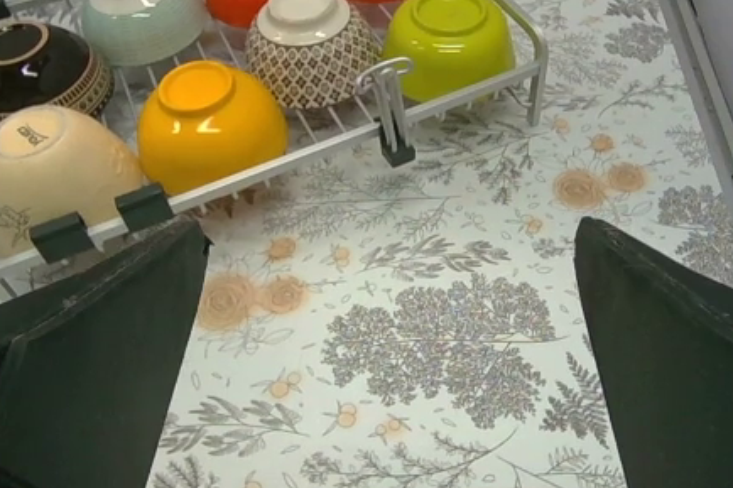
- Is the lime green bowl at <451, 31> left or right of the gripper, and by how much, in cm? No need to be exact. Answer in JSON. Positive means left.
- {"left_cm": -4}
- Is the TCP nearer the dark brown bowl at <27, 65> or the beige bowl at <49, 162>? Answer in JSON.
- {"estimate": "beige bowl"}
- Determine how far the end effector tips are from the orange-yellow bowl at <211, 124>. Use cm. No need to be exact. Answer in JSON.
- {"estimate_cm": 32}
